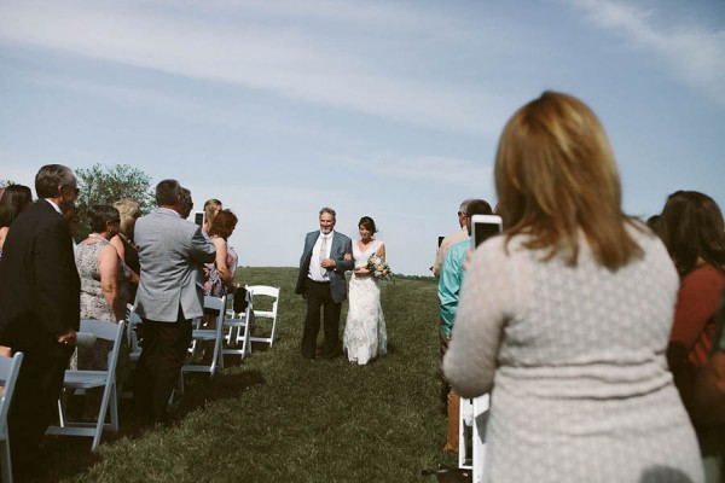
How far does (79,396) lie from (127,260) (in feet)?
5.65

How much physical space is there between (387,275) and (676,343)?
939 centimetres

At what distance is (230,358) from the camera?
12.4 meters

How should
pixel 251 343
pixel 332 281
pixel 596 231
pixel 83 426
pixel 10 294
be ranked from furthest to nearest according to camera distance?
1. pixel 251 343
2. pixel 332 281
3. pixel 83 426
4. pixel 10 294
5. pixel 596 231

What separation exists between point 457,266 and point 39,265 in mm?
3390

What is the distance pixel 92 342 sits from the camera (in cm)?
580

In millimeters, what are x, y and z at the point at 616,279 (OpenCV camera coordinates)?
(685, 103, 1973)

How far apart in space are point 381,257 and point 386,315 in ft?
24.3

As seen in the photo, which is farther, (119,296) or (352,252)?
(352,252)

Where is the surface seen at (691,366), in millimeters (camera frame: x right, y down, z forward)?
(1301, 494, 2893)

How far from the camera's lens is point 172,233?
7242 millimetres

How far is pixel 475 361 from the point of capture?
6.74 ft

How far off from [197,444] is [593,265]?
575 centimetres

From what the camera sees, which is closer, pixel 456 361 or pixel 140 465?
pixel 456 361

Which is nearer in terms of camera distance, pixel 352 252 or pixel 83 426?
pixel 83 426

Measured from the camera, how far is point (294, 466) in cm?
643

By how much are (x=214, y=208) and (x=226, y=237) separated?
566 millimetres

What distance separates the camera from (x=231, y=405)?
8.62m

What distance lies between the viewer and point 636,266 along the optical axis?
6.58 feet

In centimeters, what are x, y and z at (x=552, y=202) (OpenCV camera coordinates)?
(51, -11, 197)

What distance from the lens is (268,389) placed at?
959 cm

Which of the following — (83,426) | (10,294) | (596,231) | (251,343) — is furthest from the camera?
(251,343)

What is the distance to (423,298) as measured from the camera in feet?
83.5
